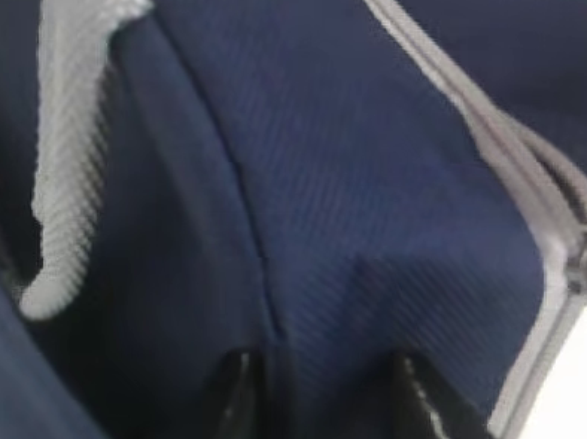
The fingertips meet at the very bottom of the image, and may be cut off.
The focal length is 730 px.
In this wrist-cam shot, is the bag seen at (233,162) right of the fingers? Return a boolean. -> false
